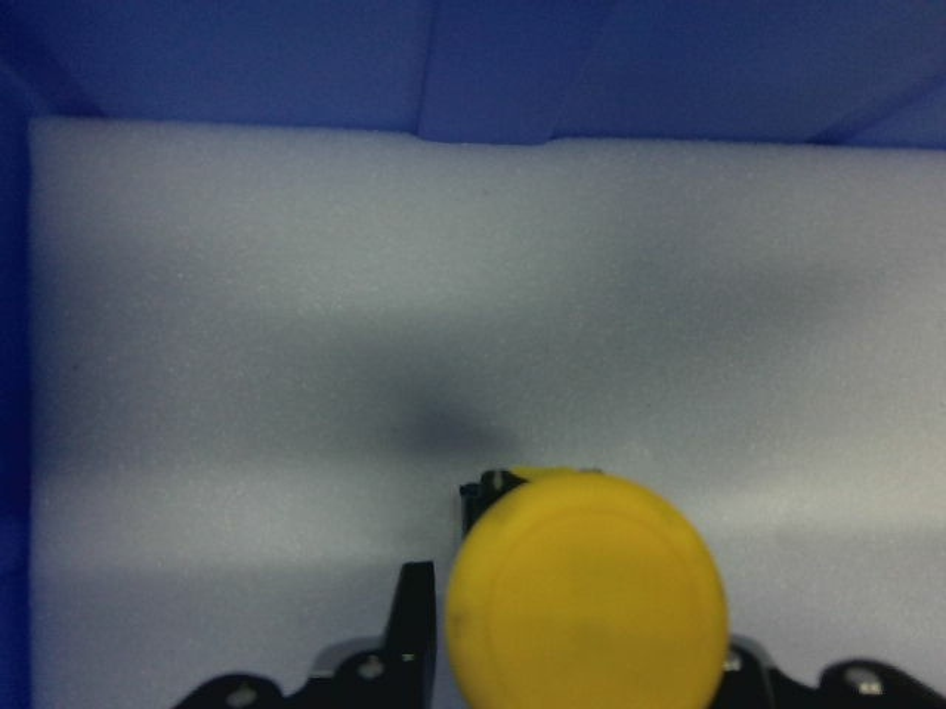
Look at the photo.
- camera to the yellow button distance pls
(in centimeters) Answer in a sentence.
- The yellow button sits 10.9 cm from the camera.
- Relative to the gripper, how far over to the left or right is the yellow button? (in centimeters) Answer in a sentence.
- Measured sideways from the fingers, the position of the yellow button is 0.6 cm to the right.
